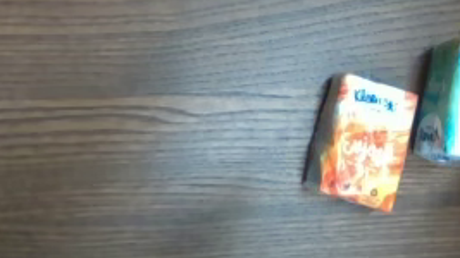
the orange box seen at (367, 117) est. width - 5.5 centimeters
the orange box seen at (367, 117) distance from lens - 33.7 centimeters
